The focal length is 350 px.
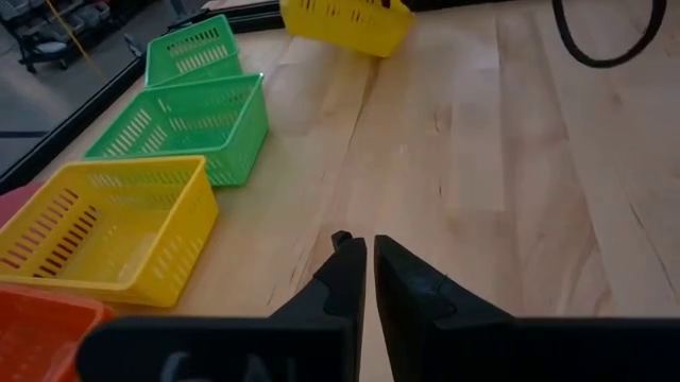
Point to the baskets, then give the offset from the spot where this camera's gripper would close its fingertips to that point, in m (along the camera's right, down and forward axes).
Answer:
(117, 229), offset (-0.219, 0.014, 0.206)

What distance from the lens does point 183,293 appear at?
0.262 meters

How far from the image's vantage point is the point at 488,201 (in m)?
0.264

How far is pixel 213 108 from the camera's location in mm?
374

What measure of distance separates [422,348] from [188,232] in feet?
0.762

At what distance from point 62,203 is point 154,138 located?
4.59 inches

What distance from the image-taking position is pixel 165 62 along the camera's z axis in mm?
466

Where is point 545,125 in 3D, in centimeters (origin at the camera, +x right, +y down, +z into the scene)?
(18.0, -6.1, 30.3)

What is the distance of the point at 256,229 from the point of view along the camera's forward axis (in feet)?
0.950

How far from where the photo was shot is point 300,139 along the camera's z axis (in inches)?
14.09

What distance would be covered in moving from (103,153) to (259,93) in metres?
0.162

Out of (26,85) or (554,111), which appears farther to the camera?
(26,85)

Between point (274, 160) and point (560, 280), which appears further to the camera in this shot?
point (274, 160)

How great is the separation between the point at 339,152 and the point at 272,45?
29.6 centimetres

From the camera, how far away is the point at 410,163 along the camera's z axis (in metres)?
0.304

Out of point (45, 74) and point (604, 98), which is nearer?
point (604, 98)

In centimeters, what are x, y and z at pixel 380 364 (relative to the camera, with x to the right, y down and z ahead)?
(2.3, 10.2, 20.5)

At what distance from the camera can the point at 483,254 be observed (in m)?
0.237
